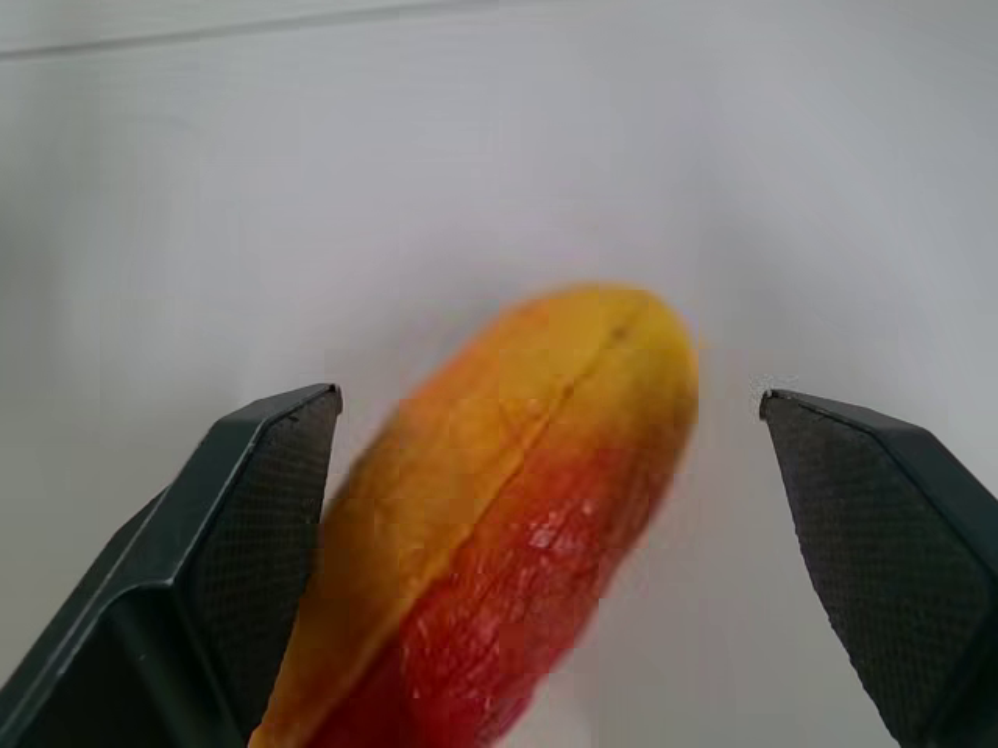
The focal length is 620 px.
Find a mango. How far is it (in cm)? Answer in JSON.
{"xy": [479, 530], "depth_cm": 8.0}
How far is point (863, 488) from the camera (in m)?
0.073
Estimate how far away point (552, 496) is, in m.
0.090
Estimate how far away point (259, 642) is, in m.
0.067
